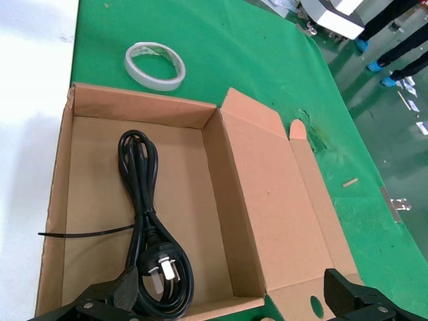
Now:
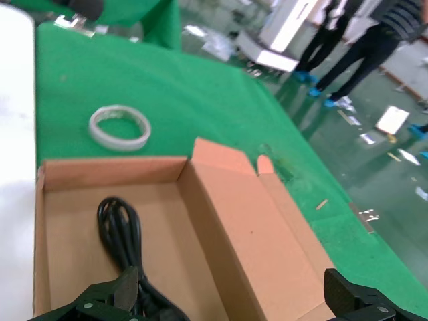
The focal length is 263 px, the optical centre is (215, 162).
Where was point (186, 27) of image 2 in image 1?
out of view
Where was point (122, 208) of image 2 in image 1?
[143, 145]
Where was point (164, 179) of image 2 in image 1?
[191, 124]
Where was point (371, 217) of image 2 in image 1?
[402, 207]
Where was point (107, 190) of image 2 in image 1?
[132, 124]
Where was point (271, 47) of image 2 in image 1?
[338, 7]
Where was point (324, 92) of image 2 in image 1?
[386, 68]
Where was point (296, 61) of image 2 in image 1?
[361, 29]
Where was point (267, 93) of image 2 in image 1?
[319, 57]
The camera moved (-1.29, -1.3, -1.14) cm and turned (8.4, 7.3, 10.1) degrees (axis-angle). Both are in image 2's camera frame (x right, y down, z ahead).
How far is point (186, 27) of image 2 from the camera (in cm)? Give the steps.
Same point in image 1: out of view, so can't triangulate
Depth by eye: about 285.6 cm
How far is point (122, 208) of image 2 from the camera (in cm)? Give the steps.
Same point in image 1: (143, 145)
Lens distortion: small
With the camera's turn undone = (143, 145) rotated by (-8.4, -7.3, -10.1) degrees = (107, 200)
Shift in x = 107 - 122 = -15 px
Pixels from centre = 107 - 215 = -108 px
Depth = (focal length * move right - pixels from centre * move ahead) / shift = (263 * (-1.29) - (-108) * (-1.14)) / (-15) = (-339.27 - 123.12) / (-15) = -462.39 / (-15) = 30.8 cm
